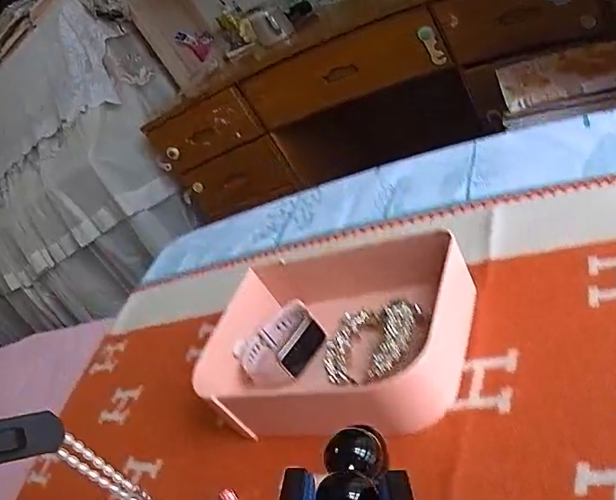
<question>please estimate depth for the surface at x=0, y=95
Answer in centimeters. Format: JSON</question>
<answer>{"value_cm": 164.7}</answer>
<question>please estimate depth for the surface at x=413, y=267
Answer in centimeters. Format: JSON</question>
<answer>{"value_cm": 37.1}</answer>
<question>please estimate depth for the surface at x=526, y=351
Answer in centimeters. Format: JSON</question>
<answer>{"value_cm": 28.3}</answer>
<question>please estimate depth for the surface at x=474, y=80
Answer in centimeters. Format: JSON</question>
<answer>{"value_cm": 105.9}</answer>
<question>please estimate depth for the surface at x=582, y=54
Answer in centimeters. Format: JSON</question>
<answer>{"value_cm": 80.9}</answer>
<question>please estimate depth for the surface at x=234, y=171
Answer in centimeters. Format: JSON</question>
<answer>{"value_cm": 143.0}</answer>
